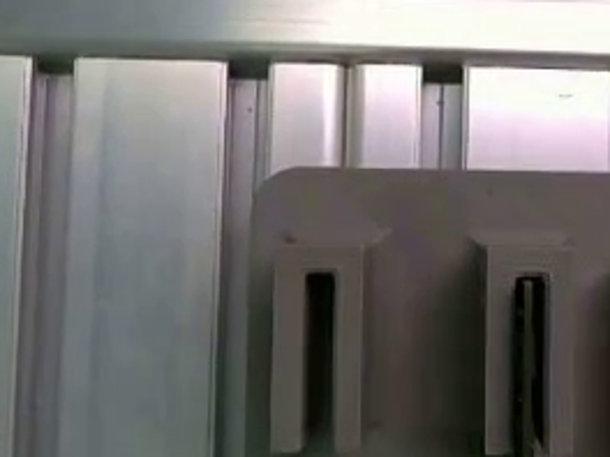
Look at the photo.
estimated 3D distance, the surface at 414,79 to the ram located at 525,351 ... 62 millimeters
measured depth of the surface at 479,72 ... 184 millimeters
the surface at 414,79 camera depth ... 186 millimeters
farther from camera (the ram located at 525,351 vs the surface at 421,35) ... the surface at 421,35
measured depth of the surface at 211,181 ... 191 millimeters
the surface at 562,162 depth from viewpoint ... 181 millimeters
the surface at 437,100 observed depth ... 187 millimeters
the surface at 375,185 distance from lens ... 181 millimeters
